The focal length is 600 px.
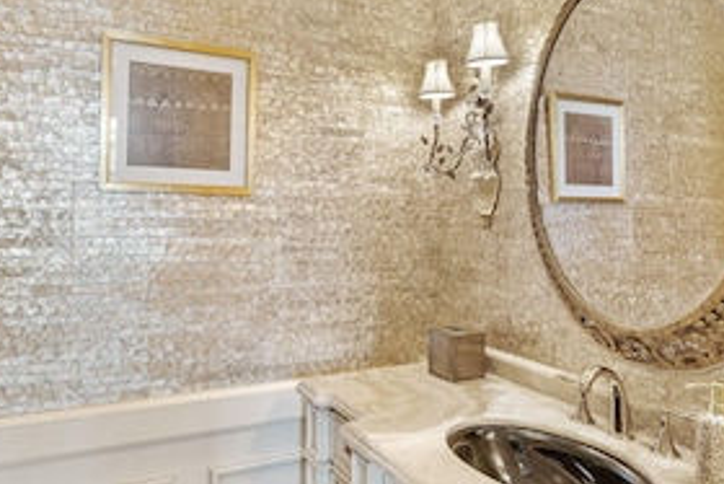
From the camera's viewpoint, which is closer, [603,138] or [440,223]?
[603,138]

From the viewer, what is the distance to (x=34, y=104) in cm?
167

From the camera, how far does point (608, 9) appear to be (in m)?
1.65

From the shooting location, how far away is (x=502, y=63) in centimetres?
198

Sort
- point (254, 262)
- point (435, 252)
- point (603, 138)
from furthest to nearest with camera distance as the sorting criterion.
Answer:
point (435, 252) → point (254, 262) → point (603, 138)

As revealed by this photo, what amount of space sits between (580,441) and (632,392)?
0.21 metres

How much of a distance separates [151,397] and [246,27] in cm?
126

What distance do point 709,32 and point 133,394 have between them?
1.85 m

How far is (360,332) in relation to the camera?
2.25m

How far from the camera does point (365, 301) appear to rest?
7.42 feet

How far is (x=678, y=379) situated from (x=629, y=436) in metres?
0.18

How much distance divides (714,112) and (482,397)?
99 cm

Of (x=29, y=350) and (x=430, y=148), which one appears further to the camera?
(x=430, y=148)

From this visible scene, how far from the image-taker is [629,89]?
1.61 metres

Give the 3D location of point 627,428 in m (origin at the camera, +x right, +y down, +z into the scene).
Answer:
(0.63, 0.44, 1.50)

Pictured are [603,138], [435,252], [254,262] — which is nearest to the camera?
[603,138]

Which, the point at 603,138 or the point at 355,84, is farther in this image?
the point at 355,84

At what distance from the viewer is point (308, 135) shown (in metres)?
2.11

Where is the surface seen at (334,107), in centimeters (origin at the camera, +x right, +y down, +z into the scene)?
(-11, -50, 217)

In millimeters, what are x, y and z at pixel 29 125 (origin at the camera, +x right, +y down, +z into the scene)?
(-971, -342, 1665)

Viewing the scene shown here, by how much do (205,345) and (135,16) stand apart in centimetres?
107

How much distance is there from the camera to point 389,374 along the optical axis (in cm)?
210

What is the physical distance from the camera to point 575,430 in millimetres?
1562
